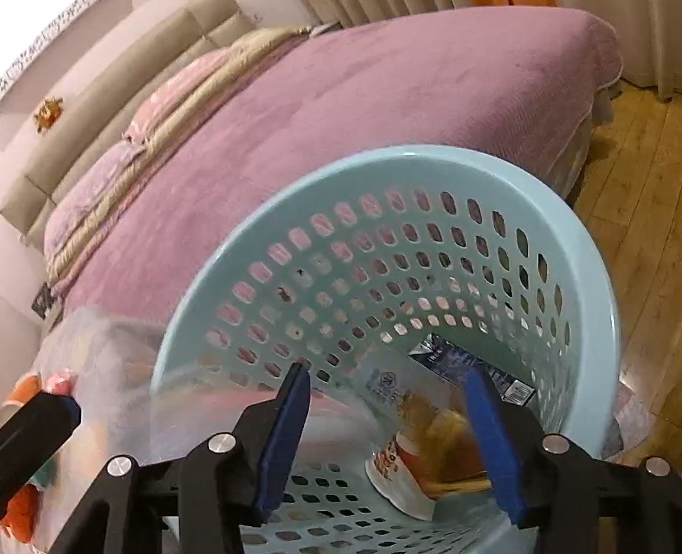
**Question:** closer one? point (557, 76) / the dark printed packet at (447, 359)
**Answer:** Pretty sure it's the dark printed packet at (447, 359).

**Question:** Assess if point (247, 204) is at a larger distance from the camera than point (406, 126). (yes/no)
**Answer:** Yes.

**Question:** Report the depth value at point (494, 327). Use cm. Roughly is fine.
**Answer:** Estimated at 29 cm.

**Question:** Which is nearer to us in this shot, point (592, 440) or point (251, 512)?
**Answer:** Point (251, 512), I think.

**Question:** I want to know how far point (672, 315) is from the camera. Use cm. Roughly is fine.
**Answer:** About 57 cm from the camera.

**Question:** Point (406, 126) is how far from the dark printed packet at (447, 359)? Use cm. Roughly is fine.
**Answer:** 41 cm or so.

